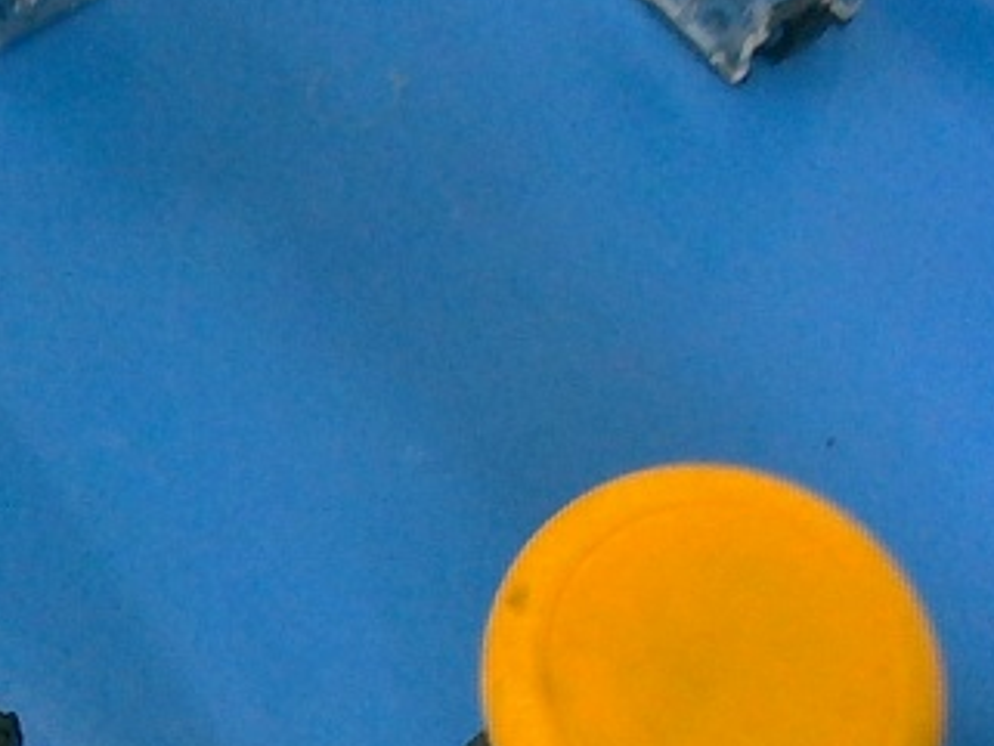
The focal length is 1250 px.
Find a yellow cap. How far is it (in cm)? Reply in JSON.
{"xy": [710, 691], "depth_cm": 9.9}
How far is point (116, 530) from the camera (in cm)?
18.7
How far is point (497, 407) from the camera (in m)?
0.193
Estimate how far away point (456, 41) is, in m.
0.225
